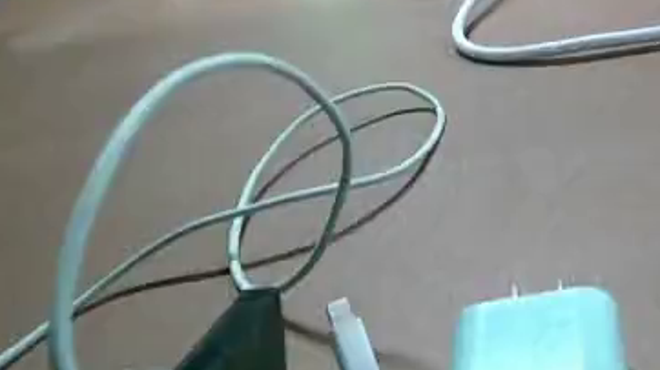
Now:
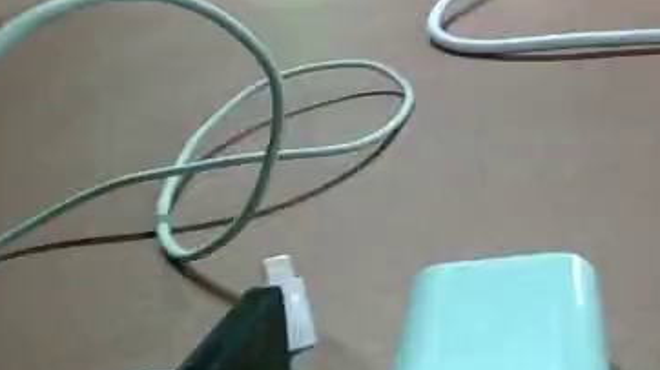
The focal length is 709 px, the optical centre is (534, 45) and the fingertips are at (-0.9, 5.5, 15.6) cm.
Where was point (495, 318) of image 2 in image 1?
[528, 357]
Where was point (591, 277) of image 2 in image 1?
[611, 309]
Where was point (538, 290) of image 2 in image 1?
[564, 327]
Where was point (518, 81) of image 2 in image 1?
[542, 89]
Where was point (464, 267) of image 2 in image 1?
[498, 305]
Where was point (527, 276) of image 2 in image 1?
[554, 312]
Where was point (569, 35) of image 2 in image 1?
[587, 37]
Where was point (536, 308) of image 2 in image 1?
[562, 345]
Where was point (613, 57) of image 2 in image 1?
[630, 55]
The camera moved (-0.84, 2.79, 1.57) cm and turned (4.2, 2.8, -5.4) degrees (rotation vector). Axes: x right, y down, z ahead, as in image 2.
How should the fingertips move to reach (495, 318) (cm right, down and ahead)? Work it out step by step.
Same point in image 1: (528, 357)
Lens distortion: small
With the camera's turn undone = (528, 357) rotated by (-4.2, -2.8, 5.4) degrees = (459, 418)
Parallax in y = 418 − 318 = 100 px
Pixels from centre = 418 − 45 = 373 px
Depth = (focal length × move down − pixels from centre × move ahead) ÷ parallax = (709 × 2.79 − 373 × 1.57) ÷ 100 = (1978.11 − 585.61) ÷ 100 = 1392.5 ÷ 100 = 13.9 cm
Right of the camera = (x − centre x) × depth ÷ focal length = (495 − 534) × 13.9 ÷ 709 = -0.8 cm
Down from the camera = (y − centre y) × depth ÷ focal length = (318 − 45) × 13.9 ÷ 709 = 5.4 cm
Offset = (right, down, depth) − fingertips = (-0.8, 5.4, 13.9) − (-0.9, 5.5, 15.6) = (0.1, -0.1, -1.7) cm
Would the fingertips close on that exact spot? yes
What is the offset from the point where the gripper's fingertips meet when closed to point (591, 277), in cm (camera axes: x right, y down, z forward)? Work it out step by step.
Same point in image 1: (611, 309)
Lens distortion: small
With the camera's turn undone = (611, 309) rotated by (-4.2, -2.8, 5.4) degrees = (550, 374)
Parallax in y = 374 − 277 = 97 px
Pixels from centre = 374 − 45 = 329 px
Depth = (focal length × move down − pixels from centre × move ahead) ÷ parallax = (709 × 2.79 − 329 × 1.57) ÷ 97 = (1978.11 − 516.53) ÷ 97 = 1461.58 ÷ 97 = 15.1 cm
Right of the camera = (x − centre x) × depth ÷ focal length = (591 − 534) × 15.1 ÷ 709 = 1.2 cm
Down from the camera = (y − centre y) × depth ÷ focal length = (277 − 45) × 15.1 ÷ 709 = 4.9 cm
Offset = (right, down, depth) − fingertips = (1.2, 4.9, 15.1) − (-0.9, 5.5, 15.6) = (2.1, -0.6, -0.5) cm
Would the fingertips close on that exact spot? maybe
